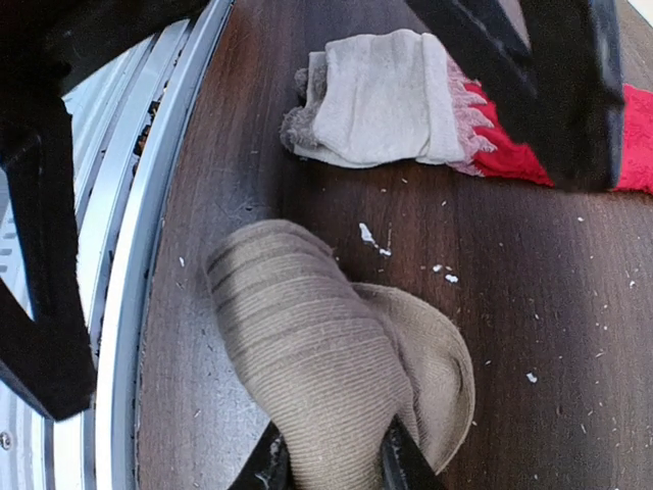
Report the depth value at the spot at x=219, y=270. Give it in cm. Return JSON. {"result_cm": 8.6}
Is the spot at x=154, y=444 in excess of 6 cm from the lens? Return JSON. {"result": true}
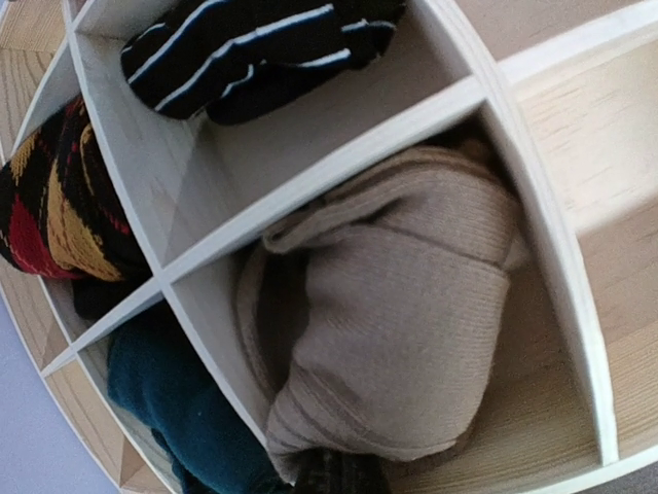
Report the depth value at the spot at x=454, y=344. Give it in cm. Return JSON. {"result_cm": 6.2}
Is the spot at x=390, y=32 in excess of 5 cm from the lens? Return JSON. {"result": true}
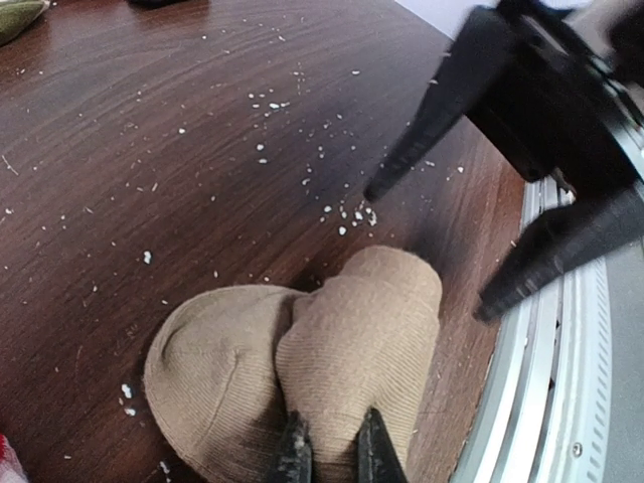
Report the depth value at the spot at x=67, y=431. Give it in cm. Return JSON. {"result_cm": 7.5}
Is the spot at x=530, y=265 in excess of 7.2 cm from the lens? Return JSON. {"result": true}
